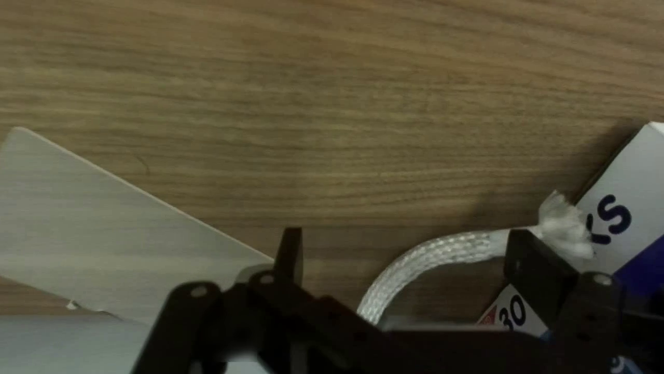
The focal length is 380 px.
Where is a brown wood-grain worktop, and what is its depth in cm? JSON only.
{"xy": [332, 130], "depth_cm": 14.9}
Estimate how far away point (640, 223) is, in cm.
14.6
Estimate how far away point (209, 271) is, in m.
0.20
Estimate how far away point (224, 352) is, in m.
0.11
